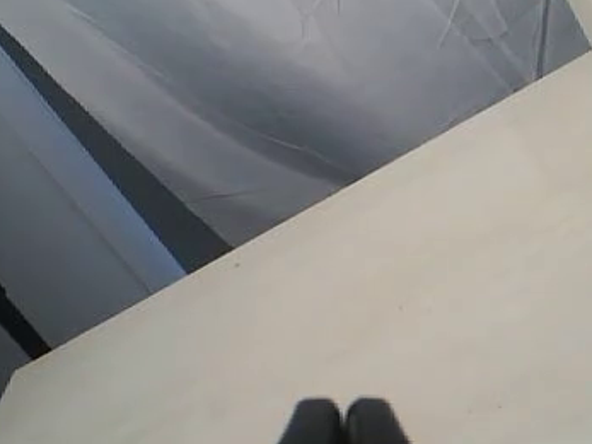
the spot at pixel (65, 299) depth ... 45.1 in
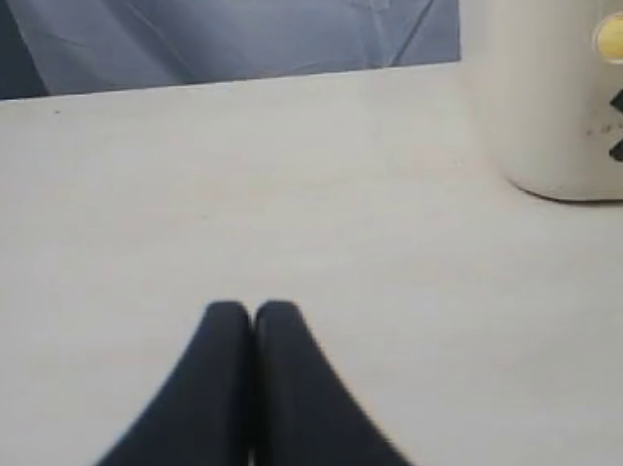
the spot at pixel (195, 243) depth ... 19.7 in
